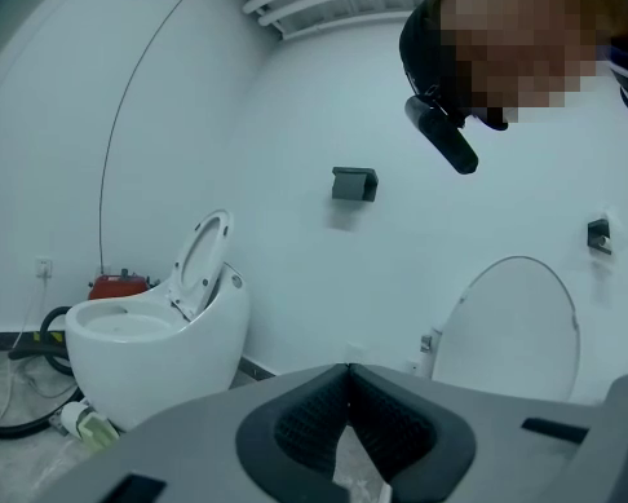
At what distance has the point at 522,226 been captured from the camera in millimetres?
528

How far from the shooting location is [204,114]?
1.286 metres

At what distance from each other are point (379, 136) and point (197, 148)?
1274mm

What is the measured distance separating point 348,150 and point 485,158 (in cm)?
66.4

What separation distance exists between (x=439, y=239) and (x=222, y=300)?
86.6cm

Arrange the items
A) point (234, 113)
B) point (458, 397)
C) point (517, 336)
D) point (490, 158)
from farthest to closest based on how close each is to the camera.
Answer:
point (234, 113) > point (490, 158) > point (517, 336) > point (458, 397)

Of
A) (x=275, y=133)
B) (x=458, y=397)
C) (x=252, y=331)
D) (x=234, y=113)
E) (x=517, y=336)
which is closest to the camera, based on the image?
(x=458, y=397)

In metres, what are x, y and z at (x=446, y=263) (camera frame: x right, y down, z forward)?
(0.523, 0.039, 0.662)

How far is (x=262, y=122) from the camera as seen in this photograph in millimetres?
1321

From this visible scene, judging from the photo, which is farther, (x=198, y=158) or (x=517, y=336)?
(x=198, y=158)

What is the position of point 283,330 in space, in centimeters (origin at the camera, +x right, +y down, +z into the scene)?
(-16.4, 40.1, 95.9)

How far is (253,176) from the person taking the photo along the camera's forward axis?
1236 mm

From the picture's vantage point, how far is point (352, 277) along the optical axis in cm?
83.6

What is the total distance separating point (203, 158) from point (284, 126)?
2.206ft

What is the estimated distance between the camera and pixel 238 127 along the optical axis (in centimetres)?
145.7

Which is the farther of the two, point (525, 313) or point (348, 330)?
point (348, 330)

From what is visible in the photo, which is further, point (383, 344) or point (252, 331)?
point (252, 331)

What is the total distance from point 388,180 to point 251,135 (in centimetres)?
109.3

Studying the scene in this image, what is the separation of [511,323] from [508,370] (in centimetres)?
11.5

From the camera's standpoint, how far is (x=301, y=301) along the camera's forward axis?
3.063ft

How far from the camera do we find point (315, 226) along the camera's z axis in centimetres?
96.3

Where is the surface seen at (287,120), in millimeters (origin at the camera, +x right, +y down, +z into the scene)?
(-198, -871, 1204)

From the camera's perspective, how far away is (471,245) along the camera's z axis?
2.053ft
